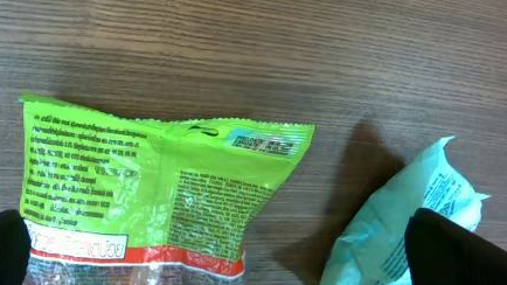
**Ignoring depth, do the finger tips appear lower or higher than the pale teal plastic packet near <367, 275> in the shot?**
Higher

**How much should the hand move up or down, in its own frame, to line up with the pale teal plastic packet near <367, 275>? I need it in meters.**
Down by 0.113 meters

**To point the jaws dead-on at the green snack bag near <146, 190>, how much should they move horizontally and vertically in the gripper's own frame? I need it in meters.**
Left by 0.034 meters; down by 0.047 meters

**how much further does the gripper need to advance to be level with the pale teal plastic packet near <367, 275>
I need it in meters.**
0.077 meters

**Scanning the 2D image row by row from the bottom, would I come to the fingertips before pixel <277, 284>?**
No

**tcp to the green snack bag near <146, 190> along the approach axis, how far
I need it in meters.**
0.070 meters

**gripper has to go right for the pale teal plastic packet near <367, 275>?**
Yes

